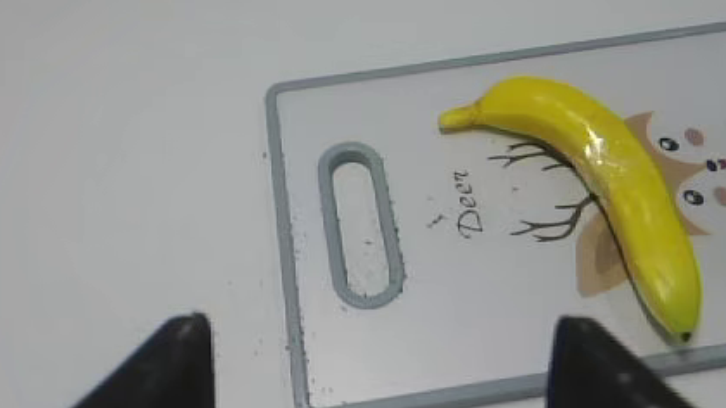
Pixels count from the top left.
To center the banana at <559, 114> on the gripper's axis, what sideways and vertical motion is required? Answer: The in-plane displacement from the gripper axis to the banana at <559, 114> amounts to 10.8 cm right and 7.8 cm down.
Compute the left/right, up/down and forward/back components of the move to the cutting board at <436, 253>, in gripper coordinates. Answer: The gripper should go 3.6 cm right, 14.8 cm down and 32.9 cm forward.
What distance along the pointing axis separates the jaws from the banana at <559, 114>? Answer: Around 36.8 cm forward.
